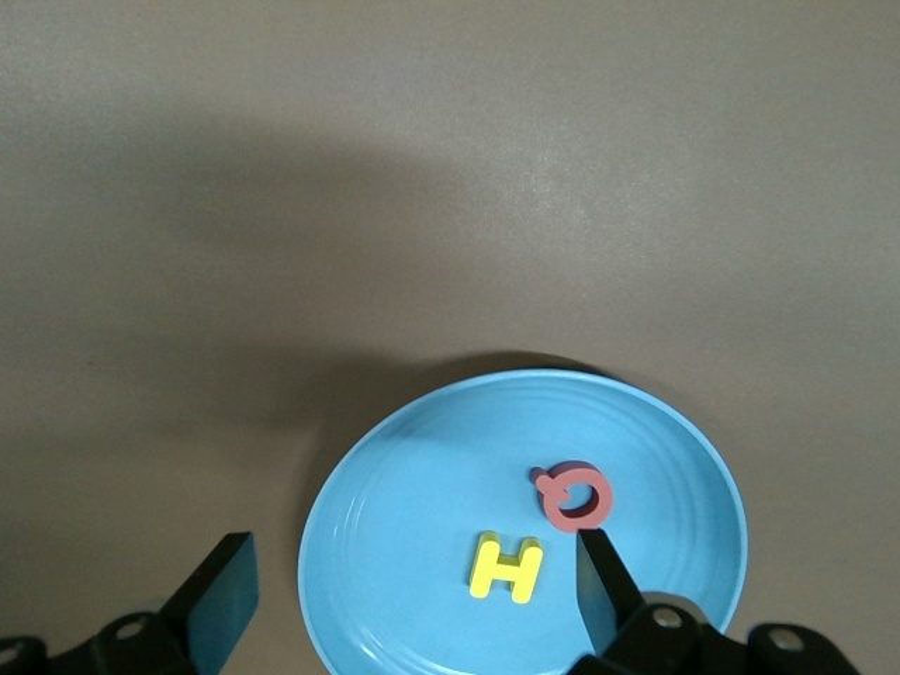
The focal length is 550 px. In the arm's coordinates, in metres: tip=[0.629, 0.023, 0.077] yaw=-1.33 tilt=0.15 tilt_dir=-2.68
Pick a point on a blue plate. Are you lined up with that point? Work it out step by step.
Blue plate: pixel (408, 522)
Going straight down, the gripper lands at: (420, 435)
Offset right in the image: about -0.006 m
Offset up in the image: about -0.045 m
Image right, in the arm's axes = (cos(yaw), sin(yaw)) = (cos(-1.33), sin(-1.33)) = (0.238, -0.971)
Image up, in the arm's axes = (-sin(yaw), cos(yaw)) = (0.971, 0.238)
Move = offset right * image right + offset up * image up = -0.006 * (0.238, -0.971) + (-0.045) * (0.971, 0.238) = (-0.045, -0.005) m
Target = tip + move = (0.629, 0.023) + (-0.045, -0.005) = (0.584, 0.018) m
Length of the move = sqrt((-0.045)^2 + (-0.005)^2) = 0.045 m
Lined up (within 0.02 m)? 0.045 >= 0.02, so no
